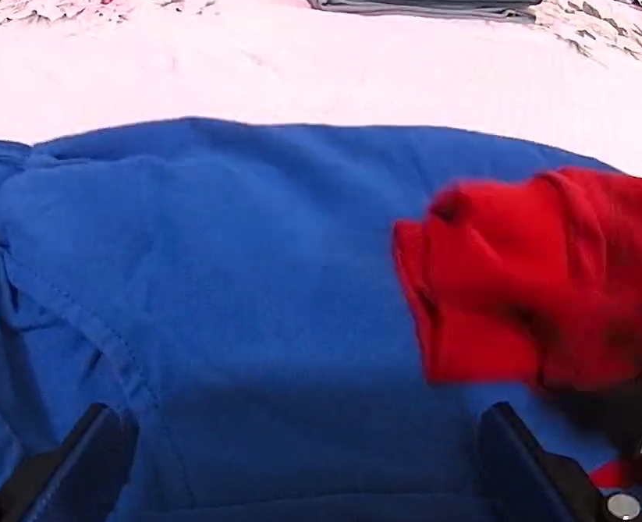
Q: Calculate the distance from the spot at 459,281 to the spot at 629,474. Report lengths in cm.
A: roughly 8.6 cm
Q: Between the pink bed sheet near 218,44 and the spot at 629,474, which is nearer the lens?
A: the spot at 629,474
Q: Quick one: depth of the spot at 628,37 (cm)?
A: roughly 49.1 cm
Q: Need the closer of the spot at 8,321 and the spot at 598,101 to the camera.
A: the spot at 8,321
Q: Which lies at the greater depth: the spot at 459,281 or the spot at 452,487?
A: the spot at 459,281
Q: Range to the spot at 293,382 (cm)?
A: roughly 13.1 cm
Q: Distance of the spot at 452,487 relative to the pink bed sheet near 218,44 (cm)?
A: roughly 32.3 cm
